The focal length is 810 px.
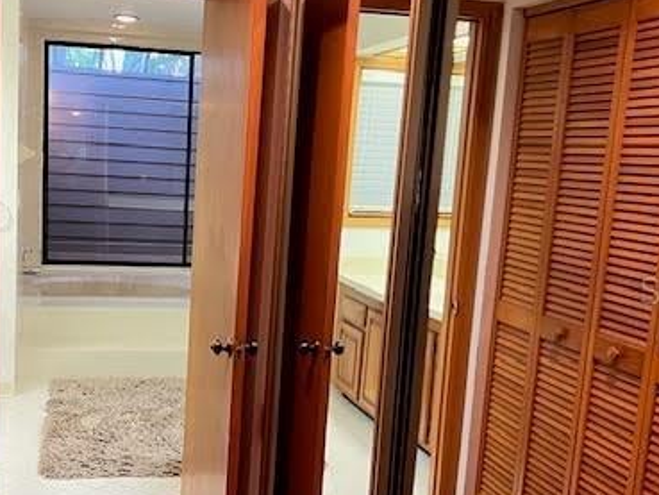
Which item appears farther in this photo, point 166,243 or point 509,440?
point 166,243

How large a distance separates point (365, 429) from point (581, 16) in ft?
3.19

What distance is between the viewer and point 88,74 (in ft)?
19.1

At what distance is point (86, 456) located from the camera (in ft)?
11.5

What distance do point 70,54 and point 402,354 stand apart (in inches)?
191

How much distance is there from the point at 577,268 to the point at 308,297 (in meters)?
0.97

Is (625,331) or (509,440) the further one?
(509,440)

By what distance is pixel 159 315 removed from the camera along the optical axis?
5.36m

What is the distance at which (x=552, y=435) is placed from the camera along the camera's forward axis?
57.8 inches

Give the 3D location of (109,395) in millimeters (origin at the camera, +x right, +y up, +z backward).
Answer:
(-1239, -838, -4440)

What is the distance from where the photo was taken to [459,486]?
1687mm

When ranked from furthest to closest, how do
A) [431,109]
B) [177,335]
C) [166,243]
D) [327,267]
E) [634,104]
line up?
[166,243] > [177,335] > [327,267] > [431,109] > [634,104]

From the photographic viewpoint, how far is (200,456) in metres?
2.51

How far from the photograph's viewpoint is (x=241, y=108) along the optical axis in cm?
212

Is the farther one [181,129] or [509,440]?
[181,129]

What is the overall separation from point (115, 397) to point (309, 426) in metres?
2.50

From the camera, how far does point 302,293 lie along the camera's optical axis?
2254 mm

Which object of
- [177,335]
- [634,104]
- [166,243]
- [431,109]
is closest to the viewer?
[634,104]

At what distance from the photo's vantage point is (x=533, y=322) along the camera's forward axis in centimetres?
147

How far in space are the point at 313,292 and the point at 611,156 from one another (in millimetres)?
1012

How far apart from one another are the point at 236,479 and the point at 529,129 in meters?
1.27

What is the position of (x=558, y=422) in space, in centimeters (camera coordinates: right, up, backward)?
(40, -31, -146)

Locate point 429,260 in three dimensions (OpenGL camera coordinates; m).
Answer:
(0.18, -0.02, -1.54)
